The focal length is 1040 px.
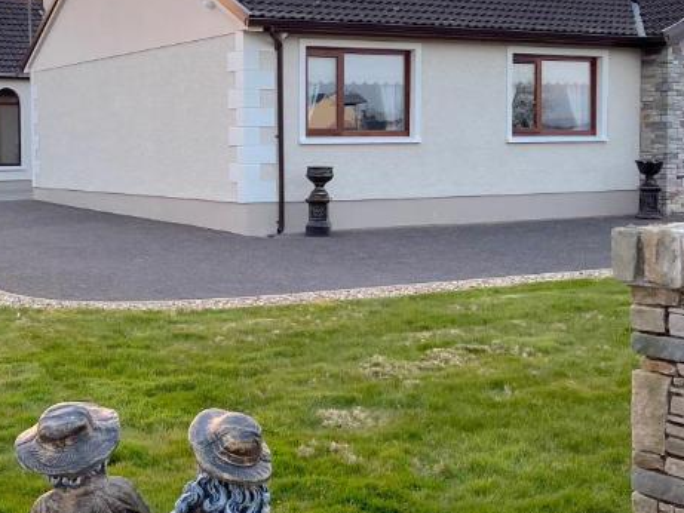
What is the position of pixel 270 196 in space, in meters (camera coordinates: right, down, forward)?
(-1.03, -0.86, 14.85)

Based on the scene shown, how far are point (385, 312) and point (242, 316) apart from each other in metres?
1.15

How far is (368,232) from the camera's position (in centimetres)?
1527

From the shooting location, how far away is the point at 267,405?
585 centimetres

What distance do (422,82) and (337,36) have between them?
1.66m

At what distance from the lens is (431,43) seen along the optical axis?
1596cm

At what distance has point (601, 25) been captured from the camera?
17625mm

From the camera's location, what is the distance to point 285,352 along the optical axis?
7141 mm

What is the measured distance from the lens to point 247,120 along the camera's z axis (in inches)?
570

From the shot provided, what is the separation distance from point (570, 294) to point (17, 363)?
4986 millimetres

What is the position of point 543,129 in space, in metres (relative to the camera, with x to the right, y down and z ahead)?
(3.27, -2.09, 17.34)

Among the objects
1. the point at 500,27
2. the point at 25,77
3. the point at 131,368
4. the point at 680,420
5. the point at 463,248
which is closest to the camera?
the point at 680,420

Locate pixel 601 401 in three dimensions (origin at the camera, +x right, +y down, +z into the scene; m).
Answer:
(1.47, 0.82, 6.23)

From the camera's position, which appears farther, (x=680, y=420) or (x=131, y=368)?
(x=131, y=368)

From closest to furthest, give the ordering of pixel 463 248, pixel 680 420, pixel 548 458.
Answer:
1. pixel 680 420
2. pixel 548 458
3. pixel 463 248

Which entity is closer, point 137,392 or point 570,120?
point 137,392

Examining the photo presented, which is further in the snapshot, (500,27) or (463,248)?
(500,27)

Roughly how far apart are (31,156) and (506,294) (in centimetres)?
1697

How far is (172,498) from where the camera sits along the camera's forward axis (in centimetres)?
455

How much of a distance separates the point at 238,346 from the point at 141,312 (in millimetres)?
1591

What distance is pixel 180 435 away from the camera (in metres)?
5.38

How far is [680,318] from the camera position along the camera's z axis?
401cm

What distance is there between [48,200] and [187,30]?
6941mm
